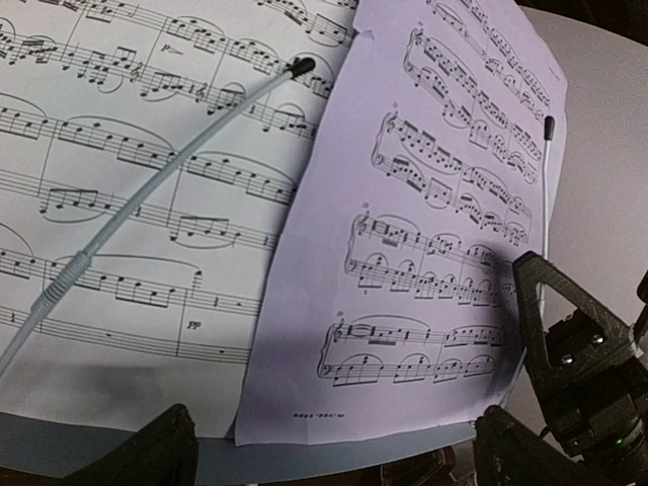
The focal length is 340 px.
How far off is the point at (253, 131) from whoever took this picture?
Roughly 11.5 centimetres

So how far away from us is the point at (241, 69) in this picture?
Roughly 10.8 centimetres

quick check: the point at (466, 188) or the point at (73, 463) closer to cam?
The point at (73, 463)

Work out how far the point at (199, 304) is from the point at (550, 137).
Roughly 18.6 centimetres

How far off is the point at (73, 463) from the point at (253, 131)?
Roughly 13.7 centimetres

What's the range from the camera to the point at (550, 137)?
Roughly 15.0 centimetres

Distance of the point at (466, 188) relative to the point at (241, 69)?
Roughly 12.9 centimetres

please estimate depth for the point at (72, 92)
Roughly 8.0 centimetres

